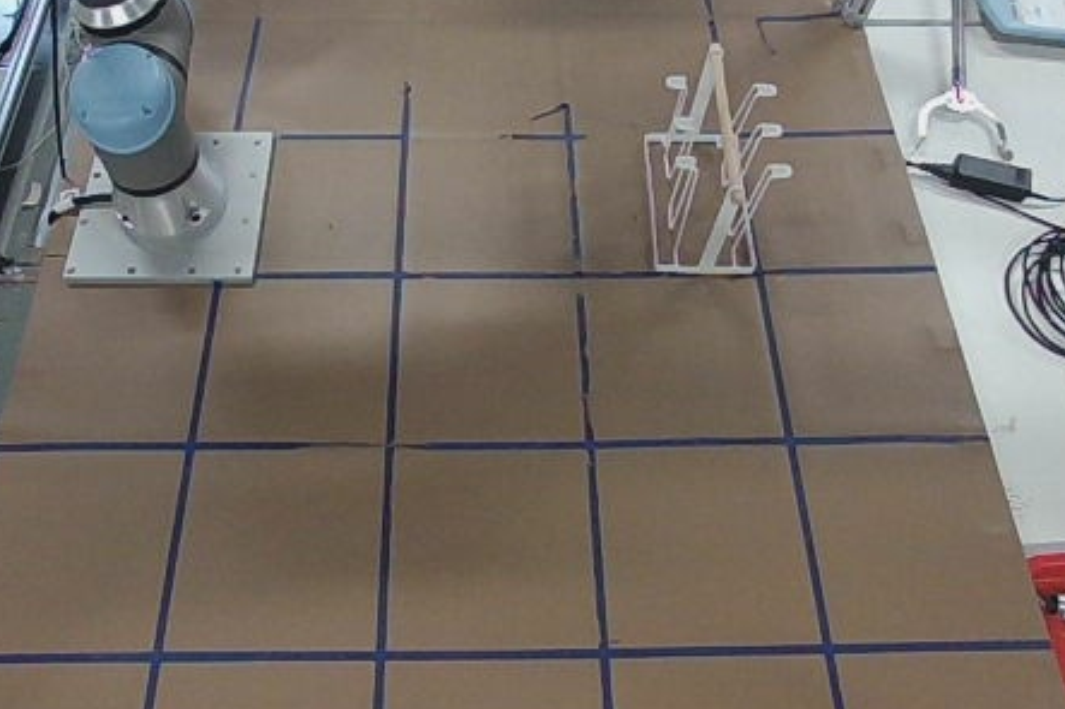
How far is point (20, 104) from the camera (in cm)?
221.8
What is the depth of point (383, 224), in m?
1.225
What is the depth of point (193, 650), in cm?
95.2
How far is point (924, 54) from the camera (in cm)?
147.7
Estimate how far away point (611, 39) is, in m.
1.397
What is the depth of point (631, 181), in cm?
125.8
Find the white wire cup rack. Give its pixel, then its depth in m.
(693, 229), 1.202 m
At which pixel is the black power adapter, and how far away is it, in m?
(972, 171), 1.337 m
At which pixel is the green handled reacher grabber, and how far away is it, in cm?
(958, 97), 140.4 cm
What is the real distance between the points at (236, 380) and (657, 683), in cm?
61.0
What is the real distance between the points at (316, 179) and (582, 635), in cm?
71.5
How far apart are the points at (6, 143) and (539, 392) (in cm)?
175.8
